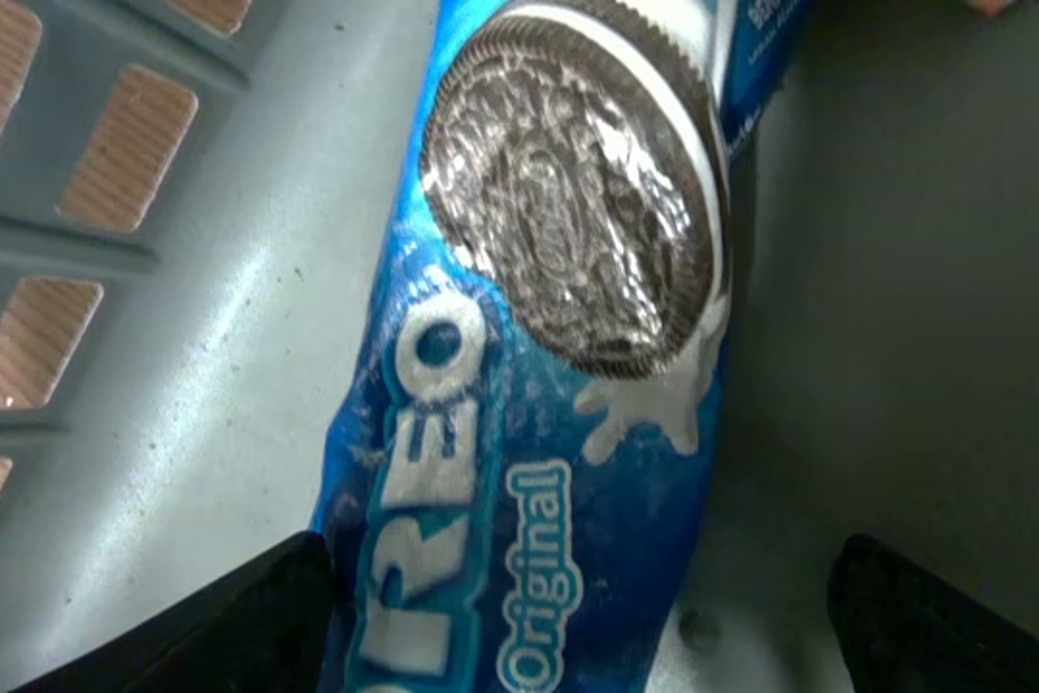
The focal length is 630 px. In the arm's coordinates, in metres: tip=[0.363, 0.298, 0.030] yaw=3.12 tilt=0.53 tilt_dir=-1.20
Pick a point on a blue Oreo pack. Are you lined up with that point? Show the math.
Blue Oreo pack: pixel (518, 468)
Where the gripper would land: (575, 569)
Gap right in the picture ≈ -0.005 m
Gap up in the picture ≈ 0.018 m
Picture right, in the arm's axes = (cos(yaw), sin(yaw)) = (cos(3.12), sin(3.12)) = (-1.000, 0.022)
Picture up, in the arm's axes = (-sin(yaw), cos(yaw)) = (-0.022, -1.000)
Move = gap right * picture right + gap up * picture up = -0.005 * (-1.000, 0.022) + 0.018 * (-0.022, -1.000) = (0.005, -0.018) m
Goal = tip + move = (0.363, 0.298) + (0.005, -0.018) = (0.368, 0.280) m
Distance to move = sqrt(0.005^2 + (-0.018)^2) = 0.019 m
Lined up (within 0.02 m)? 0.019 < 0.02, so yes
